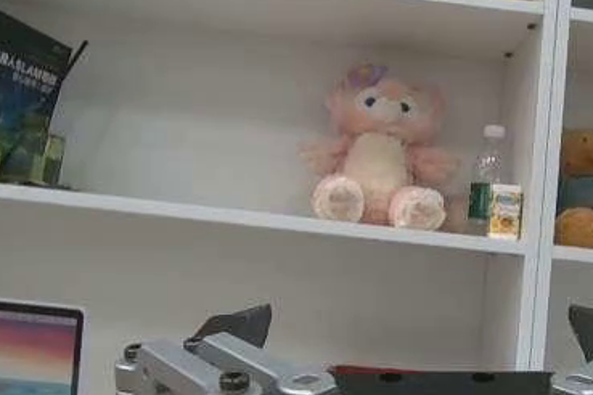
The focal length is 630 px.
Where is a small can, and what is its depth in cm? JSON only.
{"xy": [507, 196], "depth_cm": 90.2}
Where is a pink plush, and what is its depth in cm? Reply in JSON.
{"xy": [383, 169], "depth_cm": 95.9}
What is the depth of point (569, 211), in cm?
90.7
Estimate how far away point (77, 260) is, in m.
1.048
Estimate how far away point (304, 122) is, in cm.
110.0
